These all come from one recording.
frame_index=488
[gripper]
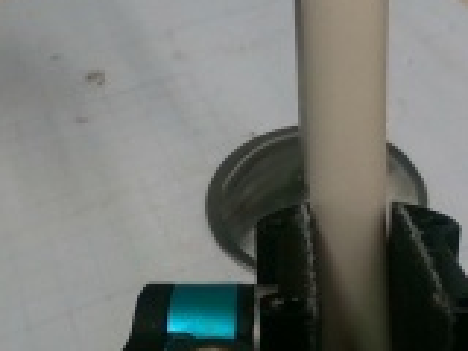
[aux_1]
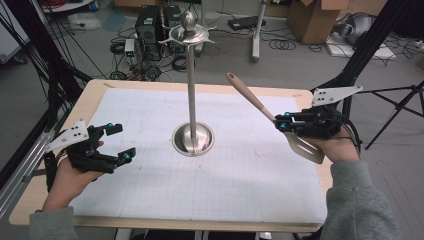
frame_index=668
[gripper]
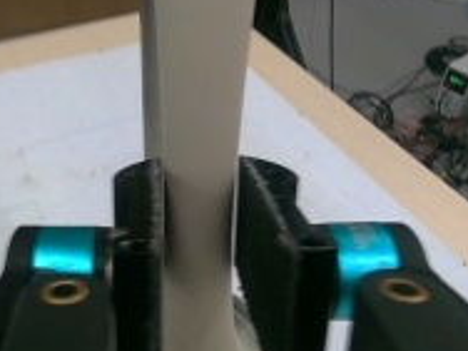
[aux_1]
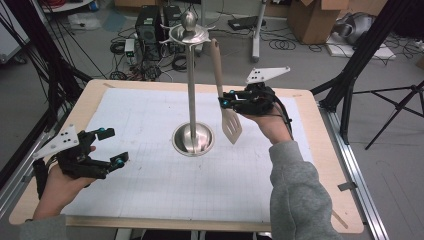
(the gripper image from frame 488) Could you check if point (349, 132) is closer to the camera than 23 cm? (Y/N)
Y

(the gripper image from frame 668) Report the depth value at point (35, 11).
191.2 cm

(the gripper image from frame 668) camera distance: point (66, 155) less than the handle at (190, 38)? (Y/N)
N

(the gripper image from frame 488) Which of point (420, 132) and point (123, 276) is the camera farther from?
Point (420, 132)

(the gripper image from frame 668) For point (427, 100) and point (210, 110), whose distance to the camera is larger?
Point (427, 100)

